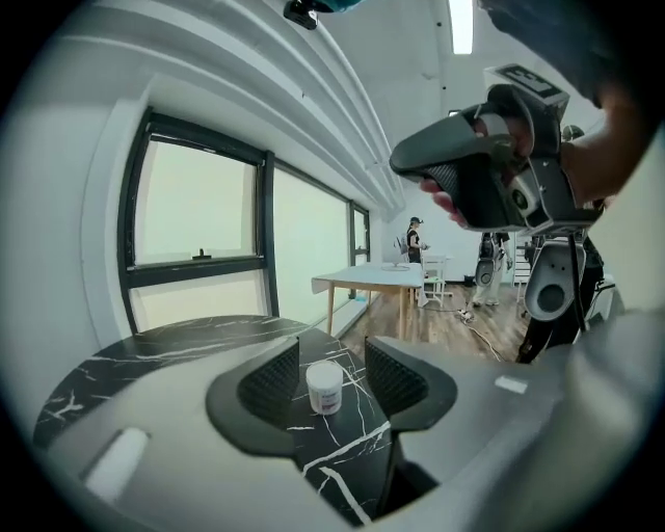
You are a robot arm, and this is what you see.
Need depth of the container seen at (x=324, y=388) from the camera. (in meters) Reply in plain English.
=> Roughly 0.18m.
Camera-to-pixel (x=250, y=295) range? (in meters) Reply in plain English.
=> It's about 1.08m away.
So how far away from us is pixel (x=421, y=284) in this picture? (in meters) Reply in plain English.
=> Somewhere near 0.90m.
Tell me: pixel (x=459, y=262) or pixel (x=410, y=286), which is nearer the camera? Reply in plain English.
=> Going with pixel (x=410, y=286).
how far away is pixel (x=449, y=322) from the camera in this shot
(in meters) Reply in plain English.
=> 1.64m, roughly.
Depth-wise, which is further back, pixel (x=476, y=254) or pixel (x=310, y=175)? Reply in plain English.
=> The farther one is pixel (x=476, y=254).
